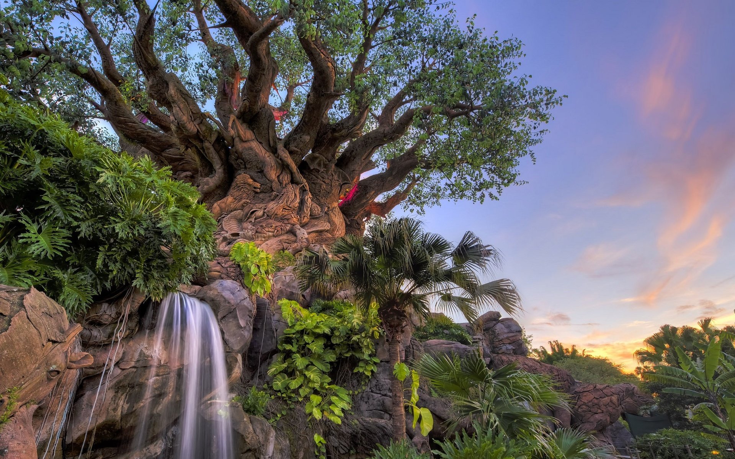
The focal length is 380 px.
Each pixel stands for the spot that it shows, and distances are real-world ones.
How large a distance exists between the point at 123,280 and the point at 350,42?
24.0 feet

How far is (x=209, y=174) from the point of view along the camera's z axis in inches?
526

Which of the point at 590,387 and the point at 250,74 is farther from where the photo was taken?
the point at 590,387

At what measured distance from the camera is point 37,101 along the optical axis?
773 centimetres

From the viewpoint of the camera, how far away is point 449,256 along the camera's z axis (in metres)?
7.85

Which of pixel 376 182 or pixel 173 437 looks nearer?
pixel 173 437

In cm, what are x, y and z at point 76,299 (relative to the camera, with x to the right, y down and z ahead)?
(-370, 89, 485)

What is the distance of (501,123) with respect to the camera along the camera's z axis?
11836mm

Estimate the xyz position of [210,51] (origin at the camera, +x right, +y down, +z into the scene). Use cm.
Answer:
(-499, -566, 1210)

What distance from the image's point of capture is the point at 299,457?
23.7 ft

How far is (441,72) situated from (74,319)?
10629 millimetres

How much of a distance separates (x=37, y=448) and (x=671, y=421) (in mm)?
20675

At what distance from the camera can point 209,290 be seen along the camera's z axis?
746cm

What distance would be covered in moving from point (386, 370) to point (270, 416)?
9.65 feet

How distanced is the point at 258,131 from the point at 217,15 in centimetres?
492

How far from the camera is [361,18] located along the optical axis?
11.2 metres

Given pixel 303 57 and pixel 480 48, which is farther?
pixel 303 57

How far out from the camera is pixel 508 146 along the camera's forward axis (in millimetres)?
13141

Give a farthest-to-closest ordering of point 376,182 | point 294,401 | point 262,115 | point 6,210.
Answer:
point 376,182 > point 262,115 > point 294,401 > point 6,210

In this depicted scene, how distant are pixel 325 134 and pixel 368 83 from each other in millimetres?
4467

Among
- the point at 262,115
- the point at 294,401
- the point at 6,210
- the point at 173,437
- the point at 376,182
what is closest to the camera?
the point at 6,210

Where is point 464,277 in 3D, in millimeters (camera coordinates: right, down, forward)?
(1950, 973, 7652)

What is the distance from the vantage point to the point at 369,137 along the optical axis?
1533cm
